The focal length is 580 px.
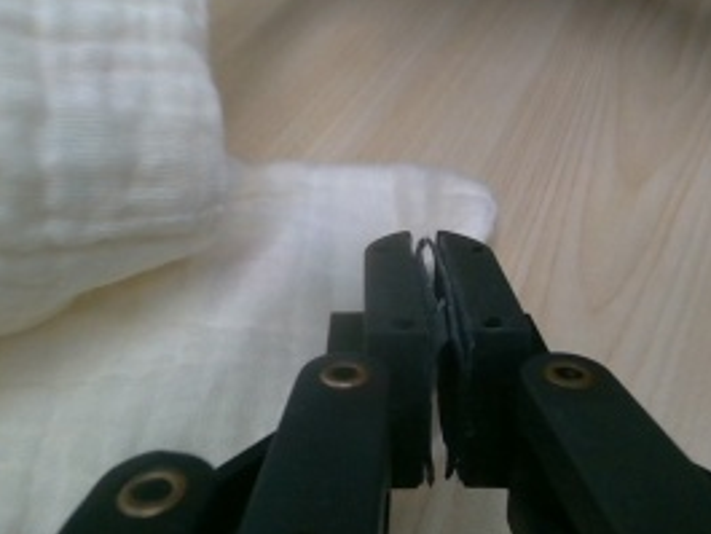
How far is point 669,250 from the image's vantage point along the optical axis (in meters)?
0.151

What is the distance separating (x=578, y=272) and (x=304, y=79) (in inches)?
3.61

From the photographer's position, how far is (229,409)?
0.117m

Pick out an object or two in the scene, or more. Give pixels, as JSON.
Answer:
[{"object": "cloth", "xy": [1, 124]}]

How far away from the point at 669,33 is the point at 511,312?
6.96 inches

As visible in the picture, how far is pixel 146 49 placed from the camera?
4.25 inches

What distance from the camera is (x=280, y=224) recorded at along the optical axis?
0.459 feet

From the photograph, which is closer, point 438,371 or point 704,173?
point 438,371

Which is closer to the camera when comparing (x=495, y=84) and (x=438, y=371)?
(x=438, y=371)

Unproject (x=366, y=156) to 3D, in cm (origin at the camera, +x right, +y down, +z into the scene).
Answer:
(0.3, -2.9, 15.3)

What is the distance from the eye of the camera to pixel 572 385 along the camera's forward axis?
0.222ft

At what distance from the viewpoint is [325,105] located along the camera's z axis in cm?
16.1

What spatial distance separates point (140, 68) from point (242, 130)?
0.047 m

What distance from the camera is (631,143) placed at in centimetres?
16.9

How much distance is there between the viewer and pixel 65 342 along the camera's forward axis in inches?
4.69

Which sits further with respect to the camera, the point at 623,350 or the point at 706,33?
the point at 706,33

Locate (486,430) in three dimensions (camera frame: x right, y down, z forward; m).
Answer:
(0.017, 0.021, 0.076)
